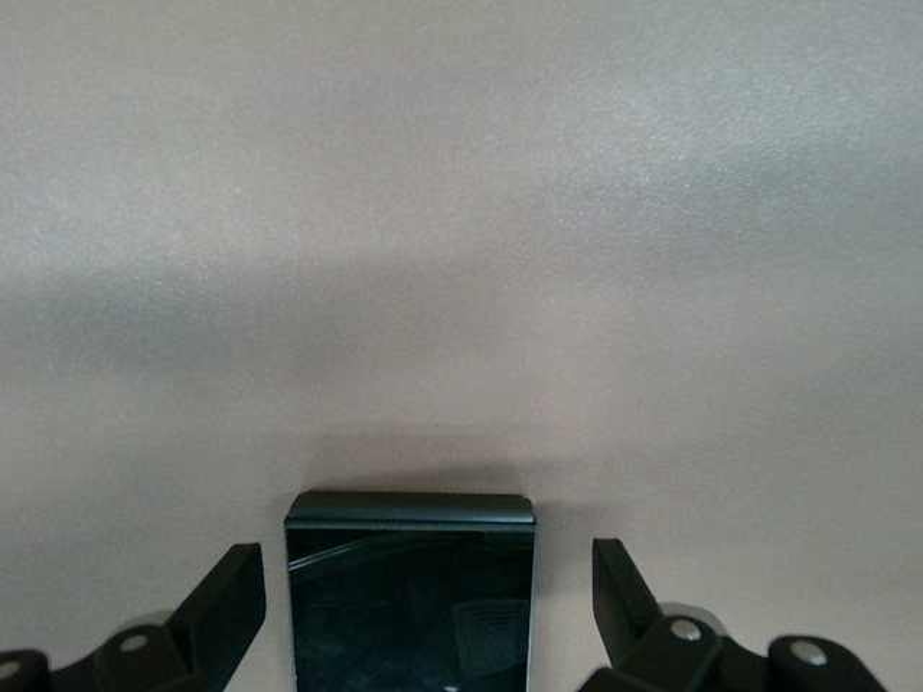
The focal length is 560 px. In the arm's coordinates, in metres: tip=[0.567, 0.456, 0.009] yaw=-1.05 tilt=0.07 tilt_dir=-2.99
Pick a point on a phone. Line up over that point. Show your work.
Phone: pixel (411, 590)
Where the gripper would land: (428, 551)
Error right in the picture ≈ -0.005 m
Error up in the picture ≈ -0.010 m
Picture right, in the arm's axes = (cos(yaw), sin(yaw)) = (cos(-1.05), sin(-1.05)) = (0.498, -0.867)
Picture up, in the arm's axes = (-sin(yaw), cos(yaw)) = (0.867, 0.498)
Move = error right × picture right + error up × picture up = -0.005 × (0.498, -0.867) + (-0.010) × (0.867, 0.498) = (-0.011, -0.001) m
New position = tip + move = (0.567, 0.456) + (-0.011, -0.001) = (0.556, 0.455) m
Length of the move = √((-0.011)² + (-0.001)²) = 0.011 m
Lined up already (within 0.02 m)? 0.011 < 0.02, so yes
